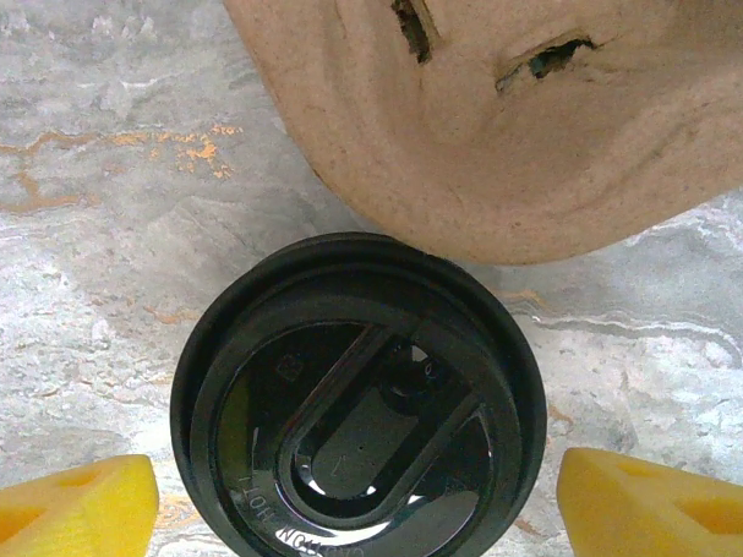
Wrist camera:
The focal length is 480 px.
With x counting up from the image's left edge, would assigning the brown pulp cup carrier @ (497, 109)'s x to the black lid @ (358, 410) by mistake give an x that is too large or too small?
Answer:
too large
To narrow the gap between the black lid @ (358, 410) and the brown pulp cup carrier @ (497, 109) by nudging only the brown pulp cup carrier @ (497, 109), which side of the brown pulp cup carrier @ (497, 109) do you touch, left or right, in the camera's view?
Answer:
right
